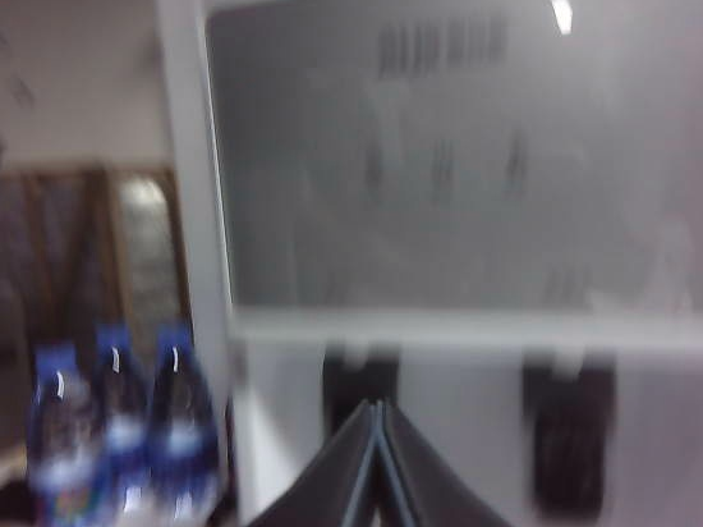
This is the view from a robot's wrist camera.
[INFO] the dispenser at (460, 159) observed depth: 0.24 m
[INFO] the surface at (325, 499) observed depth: 0.07 m
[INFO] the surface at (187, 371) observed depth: 0.55 m
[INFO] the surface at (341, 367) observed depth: 0.30 m
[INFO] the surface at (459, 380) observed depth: 0.27 m
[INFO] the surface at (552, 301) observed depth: 0.24 m
